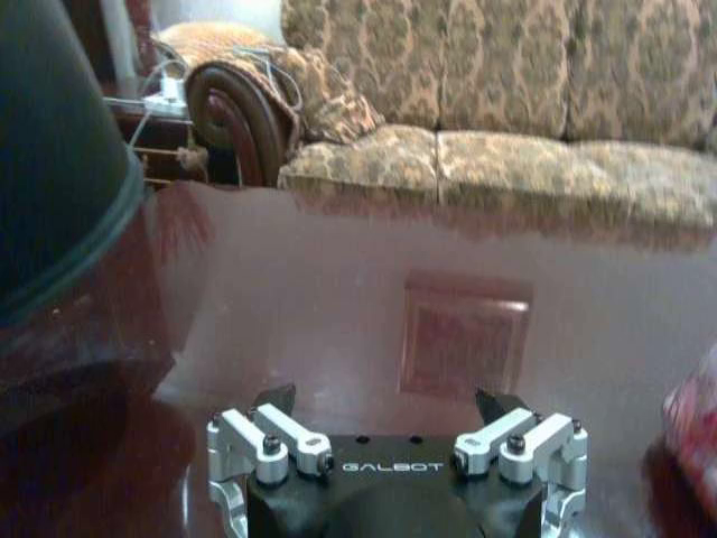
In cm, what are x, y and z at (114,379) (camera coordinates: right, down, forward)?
(-27.7, 8.7, 40.2)

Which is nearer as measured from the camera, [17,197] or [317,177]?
[17,197]

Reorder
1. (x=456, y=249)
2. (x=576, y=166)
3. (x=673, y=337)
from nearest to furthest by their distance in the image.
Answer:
1. (x=673, y=337)
2. (x=456, y=249)
3. (x=576, y=166)

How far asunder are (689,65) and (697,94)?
0.318ft

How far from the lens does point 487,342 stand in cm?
47.0

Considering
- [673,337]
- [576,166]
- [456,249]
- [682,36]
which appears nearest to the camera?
[673,337]

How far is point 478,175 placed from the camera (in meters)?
1.163

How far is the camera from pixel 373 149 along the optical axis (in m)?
1.303

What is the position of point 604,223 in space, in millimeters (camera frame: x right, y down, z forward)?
(511, -81, 769)

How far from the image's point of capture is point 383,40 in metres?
1.647

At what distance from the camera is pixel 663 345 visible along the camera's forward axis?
1.560ft

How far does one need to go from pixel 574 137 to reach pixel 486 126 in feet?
1.258

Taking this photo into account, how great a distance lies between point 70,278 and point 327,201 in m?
0.542

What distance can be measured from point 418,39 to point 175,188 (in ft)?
4.045

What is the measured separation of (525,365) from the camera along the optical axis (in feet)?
1.447

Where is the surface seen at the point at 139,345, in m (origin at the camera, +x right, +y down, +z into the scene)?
(-0.275, 0.066, 0.445)

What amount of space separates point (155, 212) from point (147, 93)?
1.162 m

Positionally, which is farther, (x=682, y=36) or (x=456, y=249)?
(x=682, y=36)

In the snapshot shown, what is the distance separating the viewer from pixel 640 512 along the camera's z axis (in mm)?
309

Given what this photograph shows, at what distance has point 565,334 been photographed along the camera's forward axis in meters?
0.489

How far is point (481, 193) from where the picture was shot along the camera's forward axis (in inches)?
44.97

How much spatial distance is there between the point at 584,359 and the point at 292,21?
1.670 meters

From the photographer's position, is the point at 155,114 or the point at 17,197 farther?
the point at 155,114
